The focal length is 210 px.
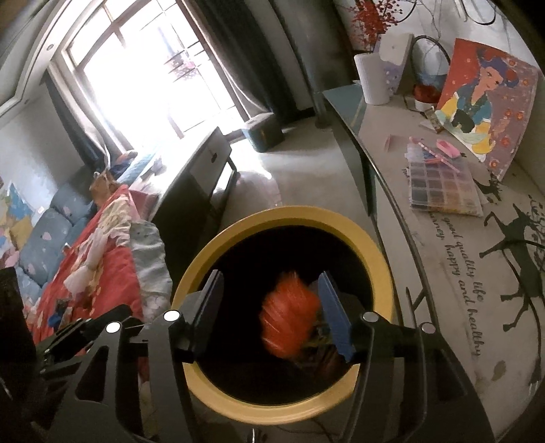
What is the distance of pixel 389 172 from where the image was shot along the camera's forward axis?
36.6cm

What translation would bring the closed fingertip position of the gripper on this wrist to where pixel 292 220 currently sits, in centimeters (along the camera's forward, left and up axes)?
(15.5, -2.9, 4.0)

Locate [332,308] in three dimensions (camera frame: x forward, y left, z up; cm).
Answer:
(8.9, -2.9, -4.0)

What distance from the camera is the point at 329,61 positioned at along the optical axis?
111.6 centimetres

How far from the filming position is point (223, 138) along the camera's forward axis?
1443 mm

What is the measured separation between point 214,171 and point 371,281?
1.216m

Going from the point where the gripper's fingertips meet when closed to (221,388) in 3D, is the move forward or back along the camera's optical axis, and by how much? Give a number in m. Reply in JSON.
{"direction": "forward", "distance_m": 0.043}

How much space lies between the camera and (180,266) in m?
0.824

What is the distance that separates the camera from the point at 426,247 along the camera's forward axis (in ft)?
0.794

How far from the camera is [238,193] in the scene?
1378 millimetres

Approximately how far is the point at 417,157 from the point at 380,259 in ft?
0.933

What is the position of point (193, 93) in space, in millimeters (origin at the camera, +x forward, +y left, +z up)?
(1854, 842, 1427)

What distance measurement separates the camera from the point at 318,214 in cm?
26.3

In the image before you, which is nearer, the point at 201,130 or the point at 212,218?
the point at 212,218

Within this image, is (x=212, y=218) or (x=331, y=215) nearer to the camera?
(x=331, y=215)

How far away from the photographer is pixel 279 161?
1459 mm

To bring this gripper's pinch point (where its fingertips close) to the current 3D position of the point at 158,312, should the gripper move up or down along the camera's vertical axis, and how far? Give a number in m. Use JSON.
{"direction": "down", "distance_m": 0.095}

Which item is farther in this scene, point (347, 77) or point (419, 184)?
point (347, 77)

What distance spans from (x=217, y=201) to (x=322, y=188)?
24.24 inches

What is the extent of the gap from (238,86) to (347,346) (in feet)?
6.153

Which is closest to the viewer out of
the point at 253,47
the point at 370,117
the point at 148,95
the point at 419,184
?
the point at 419,184

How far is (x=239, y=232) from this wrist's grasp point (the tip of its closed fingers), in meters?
0.184

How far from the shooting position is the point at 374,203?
567 millimetres

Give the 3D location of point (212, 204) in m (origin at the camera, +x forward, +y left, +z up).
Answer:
(1.176, 0.337, 0.110)

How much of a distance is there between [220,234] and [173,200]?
0.659 m

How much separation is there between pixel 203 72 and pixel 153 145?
0.950 meters

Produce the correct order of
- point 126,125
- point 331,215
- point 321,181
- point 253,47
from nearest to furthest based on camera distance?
point 331,215, point 321,181, point 253,47, point 126,125
